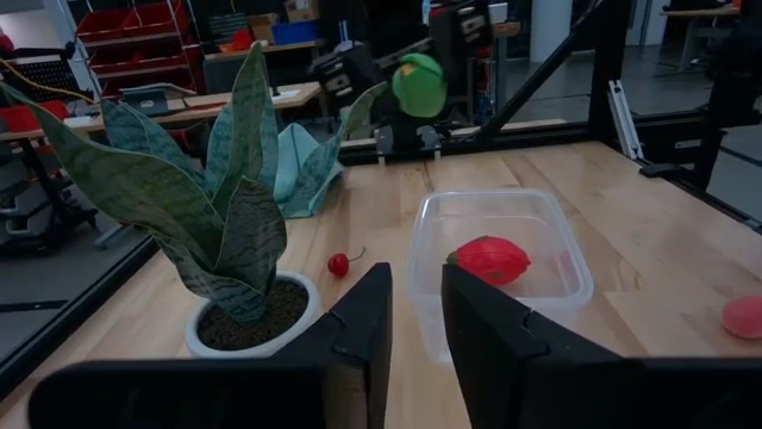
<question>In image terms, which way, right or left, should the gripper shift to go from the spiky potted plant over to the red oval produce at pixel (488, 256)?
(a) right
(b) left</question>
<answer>a</answer>
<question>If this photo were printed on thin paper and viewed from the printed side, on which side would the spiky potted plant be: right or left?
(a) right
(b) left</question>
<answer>b</answer>
